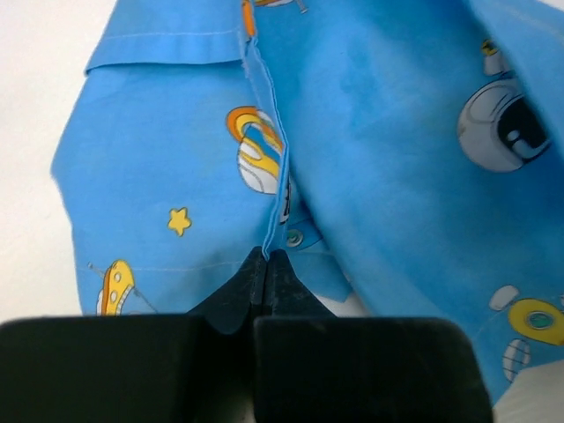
Query: How far back from the lens is the spot at pixel (394,307)? Tell me briefly.
Result: Its depth is about 15.2 centimetres.
Query: How far is the spot at pixel (288,270) from where the picture was taken? Tell me briefly.
Result: 11.4 centimetres from the camera.
Query: Give an estimate of the distance between the spot at pixel (288,270) and the spot at pixel (537,334). Tell me briefly.
Result: approx 12.1 centimetres
Query: What distance separates the spot at pixel (8,141) from the camera? Tell me briefly.
Result: 21.1 centimetres from the camera.
Query: Need depth of the spot at pixel (537,334) from the camera. Tell me briefly.
Result: The camera is 15.0 centimetres from the spot at pixel (537,334).
Query: Check whether the distance from the camera to the spot at pixel (169,164) exceeds 6.9 centimetres. Write 1 for yes and 0 for no.
Result: 1
Query: Now find how far the spot at pixel (444,85) is from the spot at pixel (8,141). Tell me briefly.
Result: roughly 24.5 centimetres
